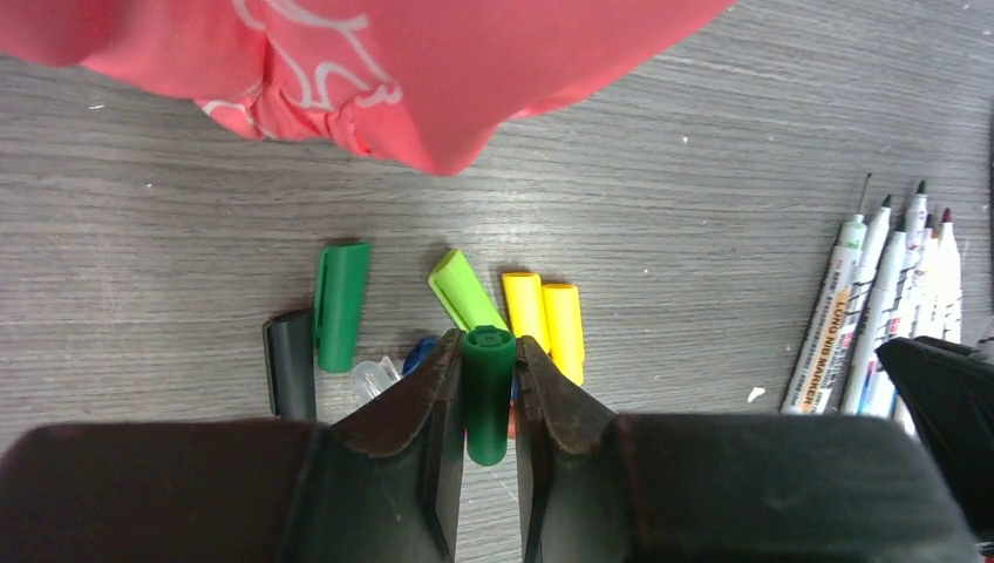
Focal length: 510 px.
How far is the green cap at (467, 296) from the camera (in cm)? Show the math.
Physical size ~ 1.4 cm
Edge pixels: (446, 310), (483, 287)
Size in the image = sqrt((483 - 446)**2 + (310 - 287)**2) = 44 px
Depth = focal length * physical size / size in the image = 510 * 1.4 / 44 = 16.2 cm
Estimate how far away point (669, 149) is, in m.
0.193
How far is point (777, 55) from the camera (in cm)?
20.0
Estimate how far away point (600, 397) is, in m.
0.211
